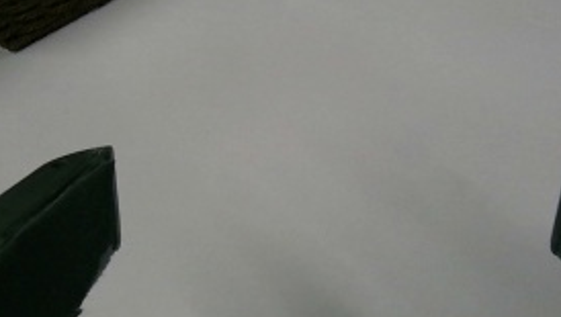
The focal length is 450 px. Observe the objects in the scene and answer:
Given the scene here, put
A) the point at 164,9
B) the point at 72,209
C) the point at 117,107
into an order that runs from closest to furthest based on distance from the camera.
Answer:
the point at 72,209 < the point at 117,107 < the point at 164,9

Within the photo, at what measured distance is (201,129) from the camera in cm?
25.6

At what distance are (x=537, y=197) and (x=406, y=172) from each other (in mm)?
54

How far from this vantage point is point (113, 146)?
0.266 meters

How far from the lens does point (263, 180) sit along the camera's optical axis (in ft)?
0.729

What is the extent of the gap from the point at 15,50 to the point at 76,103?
0.380 feet

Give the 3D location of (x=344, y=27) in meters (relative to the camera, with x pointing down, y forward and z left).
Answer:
(-0.086, 0.285, -0.042)

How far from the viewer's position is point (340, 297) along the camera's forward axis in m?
0.176

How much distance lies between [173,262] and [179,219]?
0.023m

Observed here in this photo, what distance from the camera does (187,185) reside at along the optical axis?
233mm

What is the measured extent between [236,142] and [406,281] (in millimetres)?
116

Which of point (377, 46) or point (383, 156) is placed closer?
point (383, 156)

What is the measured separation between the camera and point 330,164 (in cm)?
21.8

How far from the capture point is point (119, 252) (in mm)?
216

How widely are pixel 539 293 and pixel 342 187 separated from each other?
87 mm

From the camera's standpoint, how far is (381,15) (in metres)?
0.284

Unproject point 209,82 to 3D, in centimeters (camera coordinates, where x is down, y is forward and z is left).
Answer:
(-4.9, 28.3, 4.5)

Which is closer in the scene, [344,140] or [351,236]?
[351,236]

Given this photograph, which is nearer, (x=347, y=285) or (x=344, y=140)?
(x=347, y=285)

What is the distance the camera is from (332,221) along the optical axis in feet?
0.647

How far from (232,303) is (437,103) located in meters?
0.138

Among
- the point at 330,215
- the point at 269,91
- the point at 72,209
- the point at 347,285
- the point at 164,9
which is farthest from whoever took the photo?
the point at 164,9

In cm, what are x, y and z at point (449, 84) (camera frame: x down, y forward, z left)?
(-3.9, 23.0, -8.9)
